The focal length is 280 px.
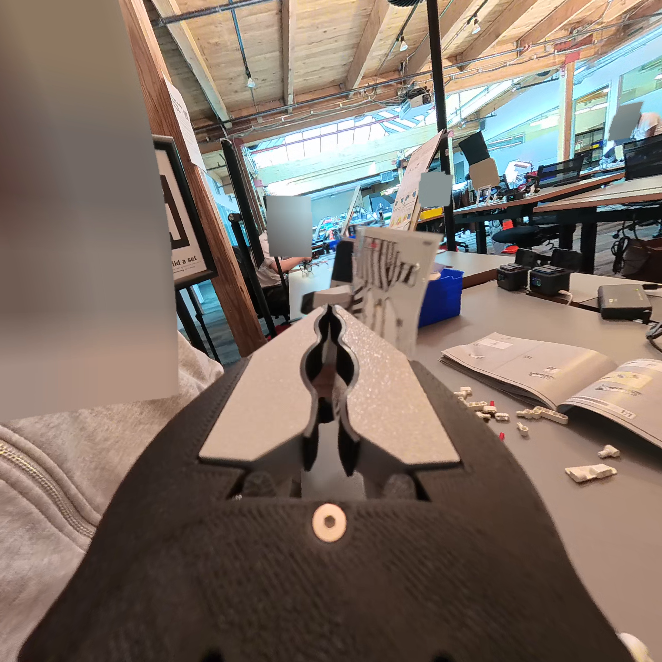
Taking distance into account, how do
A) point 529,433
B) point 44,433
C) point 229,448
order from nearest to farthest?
point 229,448, point 44,433, point 529,433

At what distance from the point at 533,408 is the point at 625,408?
0.082 m

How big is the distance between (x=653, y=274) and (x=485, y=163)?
1.465m

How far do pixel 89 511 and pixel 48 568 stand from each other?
0.034 m

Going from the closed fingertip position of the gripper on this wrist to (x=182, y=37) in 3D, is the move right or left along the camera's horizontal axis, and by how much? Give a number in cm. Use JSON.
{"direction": "left", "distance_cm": 159.8}

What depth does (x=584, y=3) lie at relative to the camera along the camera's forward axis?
4310 mm

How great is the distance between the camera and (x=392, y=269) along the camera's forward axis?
0.134m

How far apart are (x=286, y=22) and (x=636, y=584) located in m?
5.032

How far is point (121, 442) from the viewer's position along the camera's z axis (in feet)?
0.748

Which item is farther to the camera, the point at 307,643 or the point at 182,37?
the point at 182,37

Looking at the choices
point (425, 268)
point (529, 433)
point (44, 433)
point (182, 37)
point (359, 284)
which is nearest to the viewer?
point (425, 268)

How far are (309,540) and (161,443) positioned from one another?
0.043m

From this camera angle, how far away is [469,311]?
663mm

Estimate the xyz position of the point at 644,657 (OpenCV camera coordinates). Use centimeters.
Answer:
(17.6, 18.3, 15.6)

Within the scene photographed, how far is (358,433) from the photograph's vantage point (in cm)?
7.1

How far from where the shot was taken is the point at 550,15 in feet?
15.702

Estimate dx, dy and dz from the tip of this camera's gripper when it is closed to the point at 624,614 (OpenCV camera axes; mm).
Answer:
(185, 193, 22)

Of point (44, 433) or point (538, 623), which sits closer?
point (538, 623)

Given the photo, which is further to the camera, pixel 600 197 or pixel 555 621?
pixel 600 197

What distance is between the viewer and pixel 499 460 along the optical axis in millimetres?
64

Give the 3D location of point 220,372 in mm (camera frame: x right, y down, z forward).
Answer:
(-160, 61, 405)

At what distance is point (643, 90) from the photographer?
4.907 metres

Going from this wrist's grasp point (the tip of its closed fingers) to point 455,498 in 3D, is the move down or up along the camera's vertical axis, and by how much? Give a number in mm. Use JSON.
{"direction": "down", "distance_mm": 49}

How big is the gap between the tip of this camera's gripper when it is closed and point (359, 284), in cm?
2.5

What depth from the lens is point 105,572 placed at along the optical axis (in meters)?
0.047

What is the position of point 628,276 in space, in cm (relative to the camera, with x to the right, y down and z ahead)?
(212.6, -39.0, 198.3)

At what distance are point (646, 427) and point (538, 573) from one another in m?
0.341
